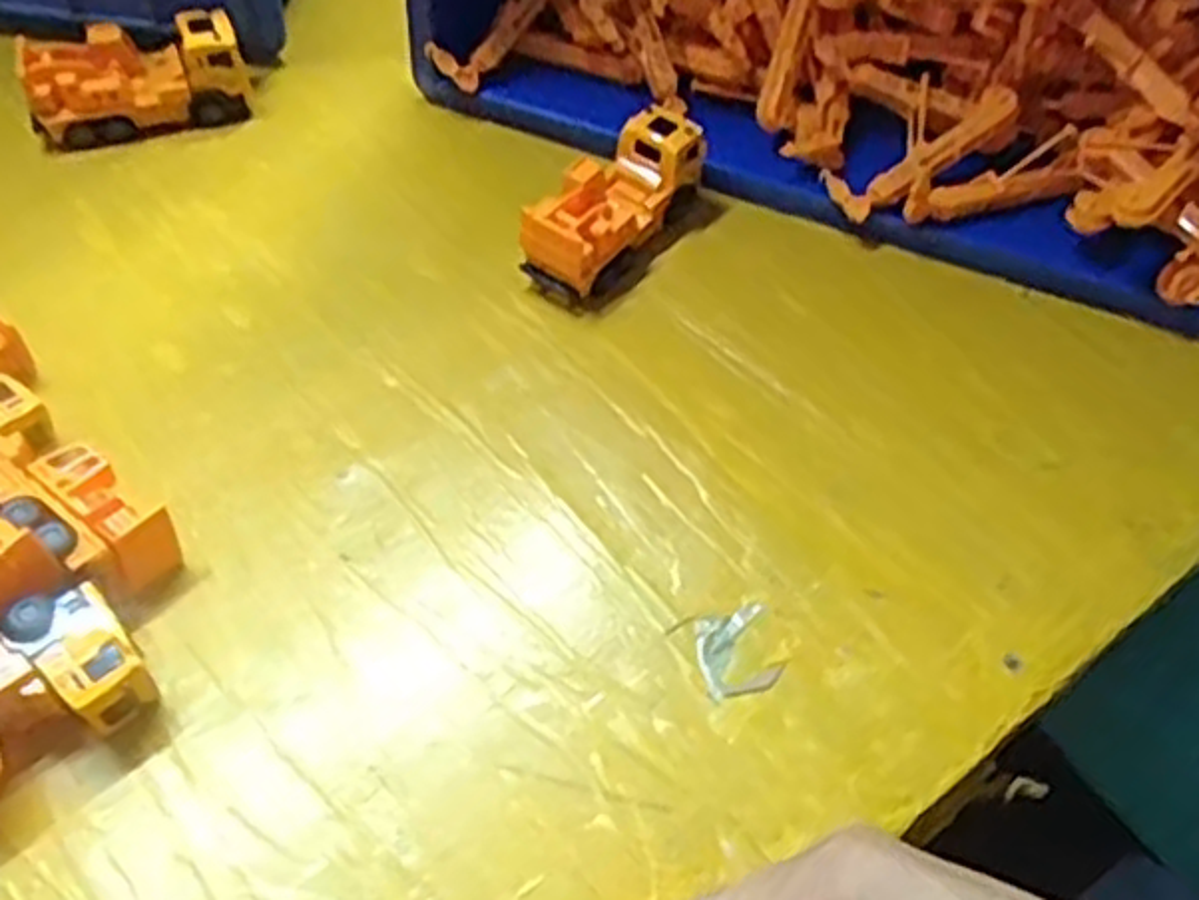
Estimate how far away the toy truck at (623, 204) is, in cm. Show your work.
Edge pixels: (531, 279), (697, 124)
Physical size: about 10.6 cm
Size in the image = sqrt((697 - 531)^2 + (279 - 124)^2) = 227 px
Focal length: about 1130 px
Depth = focal length * physical size / size in the image = 1130 * 10.6 / 227 = 52.8 cm
